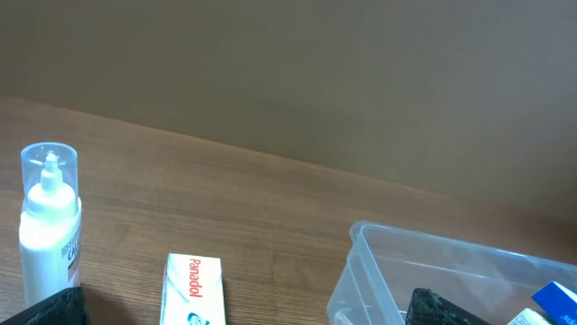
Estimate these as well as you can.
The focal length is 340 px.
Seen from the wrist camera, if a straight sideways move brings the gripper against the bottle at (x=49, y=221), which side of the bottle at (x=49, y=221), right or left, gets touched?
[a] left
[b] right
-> b
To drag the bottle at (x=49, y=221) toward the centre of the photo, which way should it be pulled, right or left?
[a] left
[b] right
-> b
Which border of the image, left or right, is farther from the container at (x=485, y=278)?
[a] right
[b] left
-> b
